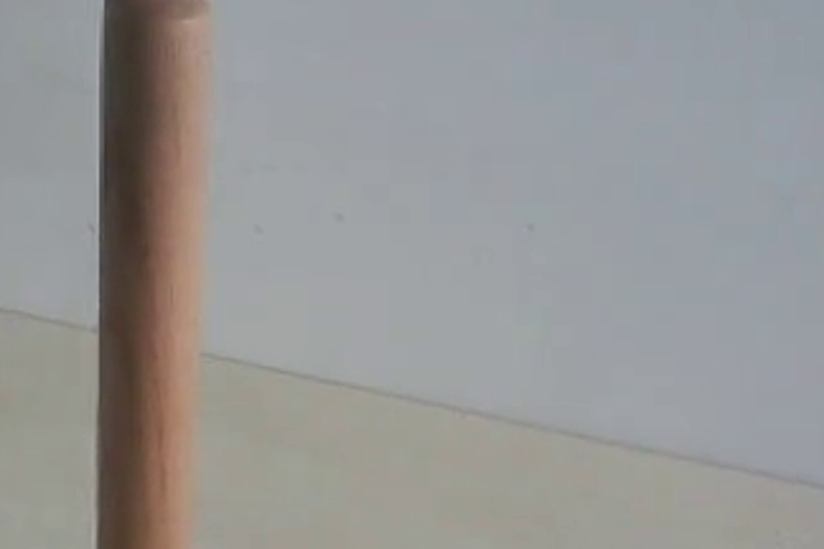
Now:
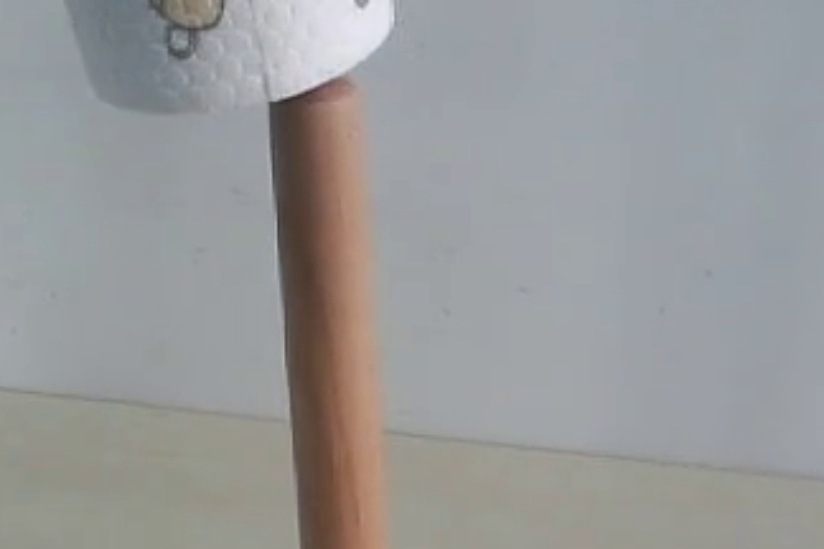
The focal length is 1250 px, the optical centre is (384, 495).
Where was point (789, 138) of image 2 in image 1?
[621, 105]
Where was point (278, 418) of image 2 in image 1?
[63, 329]
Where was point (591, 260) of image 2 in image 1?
[411, 203]
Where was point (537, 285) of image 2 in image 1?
[354, 222]
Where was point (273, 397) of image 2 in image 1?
[59, 306]
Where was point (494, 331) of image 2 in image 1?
[304, 264]
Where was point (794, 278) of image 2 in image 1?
[609, 247]
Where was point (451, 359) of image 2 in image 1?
[256, 288]
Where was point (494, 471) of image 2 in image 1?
[292, 410]
